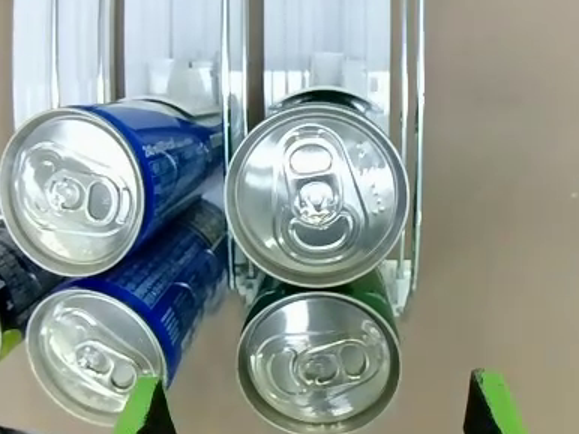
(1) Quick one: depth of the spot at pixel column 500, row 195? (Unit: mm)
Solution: 286 mm.
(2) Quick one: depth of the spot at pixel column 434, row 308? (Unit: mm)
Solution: 304 mm.
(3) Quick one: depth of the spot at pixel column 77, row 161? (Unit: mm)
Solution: 153 mm.
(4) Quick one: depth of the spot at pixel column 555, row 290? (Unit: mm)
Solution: 296 mm.
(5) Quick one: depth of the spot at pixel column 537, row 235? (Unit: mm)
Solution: 289 mm.
